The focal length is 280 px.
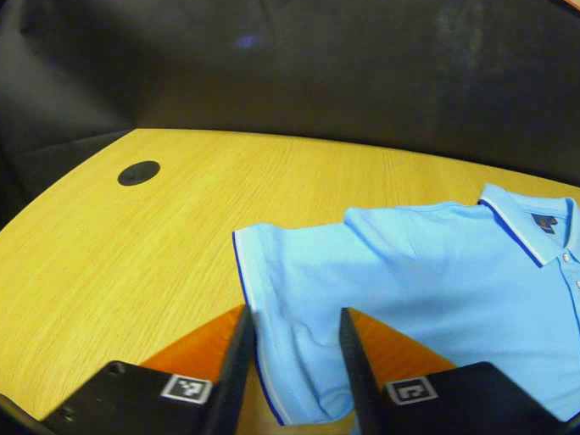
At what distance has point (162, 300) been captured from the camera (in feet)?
0.47

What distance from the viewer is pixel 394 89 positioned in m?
0.25

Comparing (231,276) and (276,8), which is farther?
(276,8)

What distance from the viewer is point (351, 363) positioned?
0.10 meters

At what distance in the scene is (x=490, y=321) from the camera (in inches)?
4.79

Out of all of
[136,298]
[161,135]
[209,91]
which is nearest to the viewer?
[136,298]

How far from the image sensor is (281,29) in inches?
8.64

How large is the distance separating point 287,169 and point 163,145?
7.02 inches

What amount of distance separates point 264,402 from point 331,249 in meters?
0.11

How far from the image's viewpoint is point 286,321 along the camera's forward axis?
0.14 m

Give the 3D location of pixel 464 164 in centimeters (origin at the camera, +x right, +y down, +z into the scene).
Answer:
(20.4, -6.8, 26.5)

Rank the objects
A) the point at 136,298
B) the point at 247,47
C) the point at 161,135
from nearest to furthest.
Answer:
the point at 136,298, the point at 247,47, the point at 161,135

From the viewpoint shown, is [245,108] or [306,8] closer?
[306,8]

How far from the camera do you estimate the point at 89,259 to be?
0.539ft

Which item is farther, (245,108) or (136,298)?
(245,108)

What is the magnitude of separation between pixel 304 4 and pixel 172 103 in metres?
0.22

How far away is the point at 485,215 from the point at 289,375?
197mm

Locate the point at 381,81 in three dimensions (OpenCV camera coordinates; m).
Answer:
(0.097, -0.163, 0.243)

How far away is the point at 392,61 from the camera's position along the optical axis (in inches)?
8.75

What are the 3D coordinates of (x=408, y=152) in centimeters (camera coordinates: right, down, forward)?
(13.8, -8.5, 28.6)

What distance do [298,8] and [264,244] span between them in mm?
261

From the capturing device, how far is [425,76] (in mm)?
224

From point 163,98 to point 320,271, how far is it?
0.33m
